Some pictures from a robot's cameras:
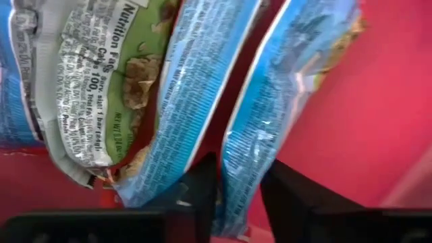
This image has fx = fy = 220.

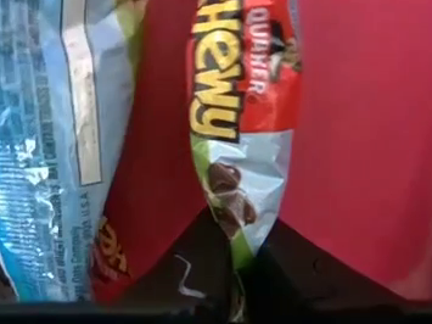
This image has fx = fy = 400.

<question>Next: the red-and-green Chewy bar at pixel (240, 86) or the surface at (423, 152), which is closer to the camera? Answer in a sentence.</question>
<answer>Between the red-and-green Chewy bar at pixel (240, 86) and the surface at (423, 152), the lens is nearest to the red-and-green Chewy bar at pixel (240, 86).</answer>
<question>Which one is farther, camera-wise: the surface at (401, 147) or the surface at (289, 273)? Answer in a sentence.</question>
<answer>Given the surface at (401, 147) and the surface at (289, 273), the farther one from the lens is the surface at (401, 147).</answer>
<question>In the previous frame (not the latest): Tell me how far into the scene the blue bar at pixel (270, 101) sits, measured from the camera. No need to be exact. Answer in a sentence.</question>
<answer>Measured from the camera, the blue bar at pixel (270, 101) is 8 centimetres away.</answer>
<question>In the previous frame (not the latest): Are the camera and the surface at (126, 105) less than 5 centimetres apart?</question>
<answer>no</answer>
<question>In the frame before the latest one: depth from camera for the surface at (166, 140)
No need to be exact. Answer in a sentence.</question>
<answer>Judging by eye, the surface at (166, 140) is 8 centimetres from the camera.</answer>
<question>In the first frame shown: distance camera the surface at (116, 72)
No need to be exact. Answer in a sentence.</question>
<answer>From where the picture was taken, the surface at (116, 72) is about 8 centimetres away.</answer>
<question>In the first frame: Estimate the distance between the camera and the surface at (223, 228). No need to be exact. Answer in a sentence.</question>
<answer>Seen from the camera, the surface at (223, 228) lies at a depth of 9 centimetres.</answer>
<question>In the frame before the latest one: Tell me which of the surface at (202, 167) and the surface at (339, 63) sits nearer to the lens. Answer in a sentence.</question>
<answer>Comparing how far the surface at (202, 167) and the surface at (339, 63) are from the camera, the nearer is the surface at (202, 167).</answer>
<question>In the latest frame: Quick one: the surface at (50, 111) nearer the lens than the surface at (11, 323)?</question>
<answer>no</answer>
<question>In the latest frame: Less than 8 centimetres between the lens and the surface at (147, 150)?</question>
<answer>no</answer>
